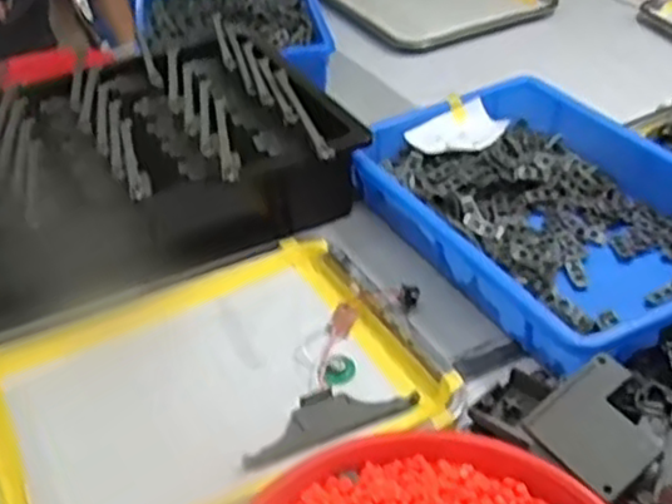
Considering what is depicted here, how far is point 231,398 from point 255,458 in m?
0.076

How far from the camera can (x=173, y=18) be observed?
48.61 inches

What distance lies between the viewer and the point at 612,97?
1227mm

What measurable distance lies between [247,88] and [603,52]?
2.136 feet

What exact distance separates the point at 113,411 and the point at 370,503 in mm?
228

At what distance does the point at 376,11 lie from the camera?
136.5 cm

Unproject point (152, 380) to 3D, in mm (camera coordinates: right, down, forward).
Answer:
(-150, 105, 658)

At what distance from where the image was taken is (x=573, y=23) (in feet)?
4.336

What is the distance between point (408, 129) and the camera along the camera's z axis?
2.886 feet

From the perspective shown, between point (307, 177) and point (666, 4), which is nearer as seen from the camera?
point (307, 177)

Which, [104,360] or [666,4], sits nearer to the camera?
[104,360]

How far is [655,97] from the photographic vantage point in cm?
114.5

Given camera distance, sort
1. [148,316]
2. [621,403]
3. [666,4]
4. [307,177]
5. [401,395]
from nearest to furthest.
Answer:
[621,403], [401,395], [148,316], [307,177], [666,4]

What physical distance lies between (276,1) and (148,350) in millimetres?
694

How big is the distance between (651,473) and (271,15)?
0.883 meters

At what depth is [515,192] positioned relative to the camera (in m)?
0.811

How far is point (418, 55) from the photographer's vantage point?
1140mm

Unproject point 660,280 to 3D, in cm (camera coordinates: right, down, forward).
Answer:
(28.2, 2.5, 72.7)

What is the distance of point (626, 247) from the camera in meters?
0.760

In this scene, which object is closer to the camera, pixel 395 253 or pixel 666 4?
pixel 395 253

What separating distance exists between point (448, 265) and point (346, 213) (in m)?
0.144

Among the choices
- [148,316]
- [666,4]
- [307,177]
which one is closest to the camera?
[148,316]

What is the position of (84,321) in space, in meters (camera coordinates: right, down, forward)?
(-0.223, 0.061, 0.713)
